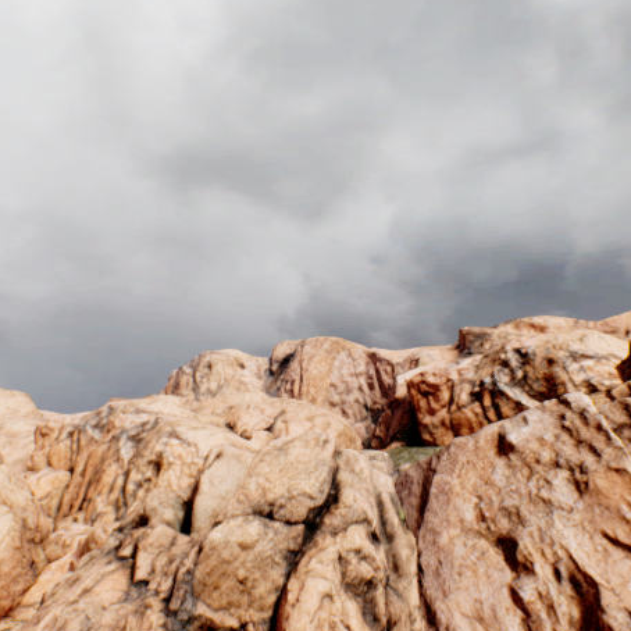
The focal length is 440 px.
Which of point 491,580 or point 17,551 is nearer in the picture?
point 491,580

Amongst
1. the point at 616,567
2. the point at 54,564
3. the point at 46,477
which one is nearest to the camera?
the point at 616,567

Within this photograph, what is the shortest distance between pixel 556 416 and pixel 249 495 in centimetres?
795

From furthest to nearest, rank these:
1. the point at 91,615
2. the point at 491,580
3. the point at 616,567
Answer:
the point at 91,615
the point at 491,580
the point at 616,567

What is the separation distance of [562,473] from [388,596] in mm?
4732

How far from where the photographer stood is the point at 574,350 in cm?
5863

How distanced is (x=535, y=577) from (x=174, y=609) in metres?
7.65

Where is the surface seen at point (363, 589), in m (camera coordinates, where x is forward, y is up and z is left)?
(9.18, -5.40, -0.98)

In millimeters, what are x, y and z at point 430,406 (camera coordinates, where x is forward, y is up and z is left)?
(70592, -14274, -18280)

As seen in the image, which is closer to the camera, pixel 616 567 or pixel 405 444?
pixel 616 567

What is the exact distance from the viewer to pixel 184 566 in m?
10.9

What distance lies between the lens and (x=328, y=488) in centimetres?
1083

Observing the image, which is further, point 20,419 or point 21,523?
point 20,419

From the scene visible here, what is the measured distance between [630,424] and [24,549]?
4175cm

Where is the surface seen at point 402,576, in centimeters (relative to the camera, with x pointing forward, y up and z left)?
(1071, -601, -205)

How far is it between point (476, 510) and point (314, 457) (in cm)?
406

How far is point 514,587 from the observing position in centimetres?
939

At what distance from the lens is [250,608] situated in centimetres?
1011

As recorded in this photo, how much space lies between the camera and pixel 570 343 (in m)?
59.9

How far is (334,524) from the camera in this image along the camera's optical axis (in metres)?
10.2

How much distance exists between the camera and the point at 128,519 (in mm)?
15480

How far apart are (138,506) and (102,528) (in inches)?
126

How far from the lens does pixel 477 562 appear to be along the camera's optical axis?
33.2ft
